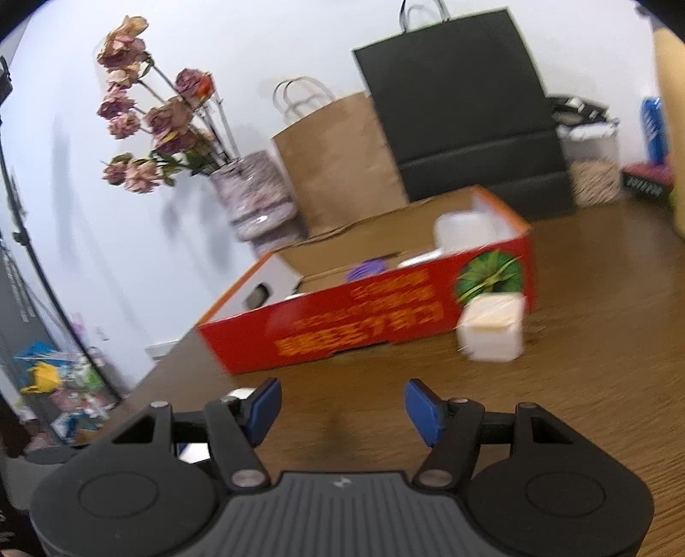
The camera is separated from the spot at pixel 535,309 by 0.239 m.
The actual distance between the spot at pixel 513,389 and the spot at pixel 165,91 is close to 0.889 m.
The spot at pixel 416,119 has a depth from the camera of 0.390 m.
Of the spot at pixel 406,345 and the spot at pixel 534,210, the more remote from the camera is the spot at pixel 534,210.
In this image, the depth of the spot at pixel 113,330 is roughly 1.234 m.
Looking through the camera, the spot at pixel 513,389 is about 0.183 m away.
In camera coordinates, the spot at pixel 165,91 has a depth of 0.556 m.
